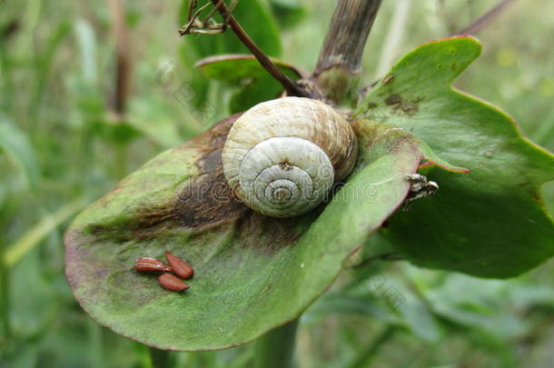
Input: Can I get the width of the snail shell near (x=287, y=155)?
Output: 1.5 cm
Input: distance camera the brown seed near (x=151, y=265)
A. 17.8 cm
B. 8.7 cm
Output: B. 8.7 cm
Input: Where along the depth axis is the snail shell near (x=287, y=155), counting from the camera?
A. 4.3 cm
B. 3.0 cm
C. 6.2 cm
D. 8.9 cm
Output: D. 8.9 cm
